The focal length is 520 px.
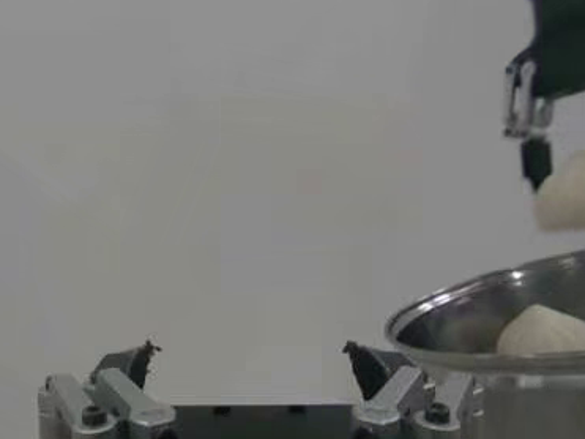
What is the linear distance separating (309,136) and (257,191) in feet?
0.313

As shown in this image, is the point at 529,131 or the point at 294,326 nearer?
the point at 529,131

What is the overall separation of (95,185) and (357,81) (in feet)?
1.164

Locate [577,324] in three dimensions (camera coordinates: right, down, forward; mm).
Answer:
(221, 83, 435)

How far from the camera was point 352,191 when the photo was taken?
2.210 feet

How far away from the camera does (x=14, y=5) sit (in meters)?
0.610

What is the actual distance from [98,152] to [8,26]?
19.3 cm

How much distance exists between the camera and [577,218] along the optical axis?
1.200 feet

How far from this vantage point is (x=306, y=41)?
66.4 cm

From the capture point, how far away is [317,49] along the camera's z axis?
667 millimetres

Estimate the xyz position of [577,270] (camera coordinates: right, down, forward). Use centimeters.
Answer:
(24.1, 4.4, 47.5)

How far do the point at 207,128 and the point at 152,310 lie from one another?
23.9 centimetres

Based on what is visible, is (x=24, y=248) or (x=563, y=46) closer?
(x=563, y=46)

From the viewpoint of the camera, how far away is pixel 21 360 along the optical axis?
616 mm

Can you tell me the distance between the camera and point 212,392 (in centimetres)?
65.1

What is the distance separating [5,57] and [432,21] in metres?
0.540

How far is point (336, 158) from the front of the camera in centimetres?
67.1

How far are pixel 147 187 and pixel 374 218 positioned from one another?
0.290 meters

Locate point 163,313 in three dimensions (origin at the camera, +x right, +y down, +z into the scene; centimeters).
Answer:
(-16.5, 11.9, 64.0)

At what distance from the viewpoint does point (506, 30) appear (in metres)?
0.707

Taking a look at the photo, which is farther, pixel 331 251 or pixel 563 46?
pixel 331 251
